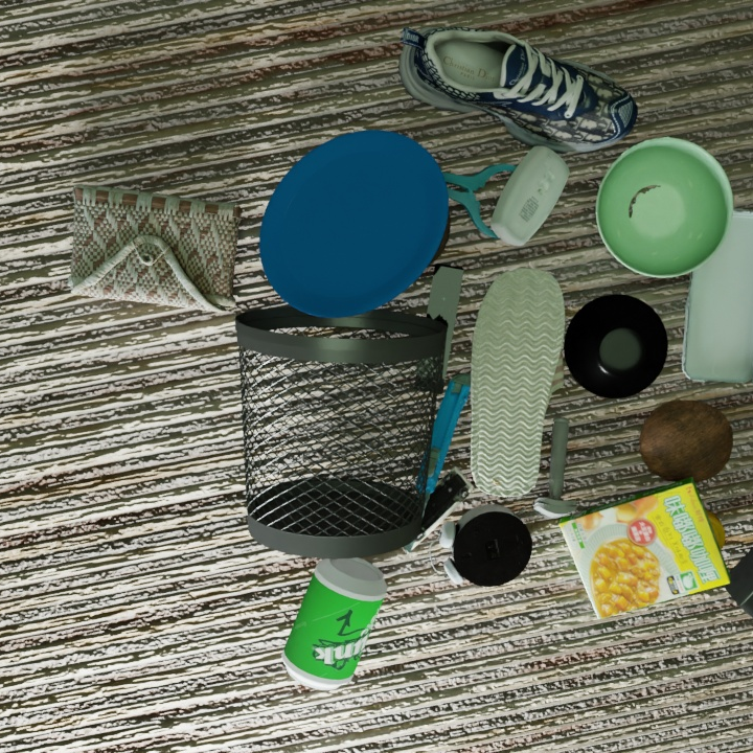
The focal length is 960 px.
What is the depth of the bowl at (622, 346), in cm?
111.0
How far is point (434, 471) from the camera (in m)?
1.111
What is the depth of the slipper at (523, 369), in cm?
111.1
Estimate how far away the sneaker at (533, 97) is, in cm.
102.5
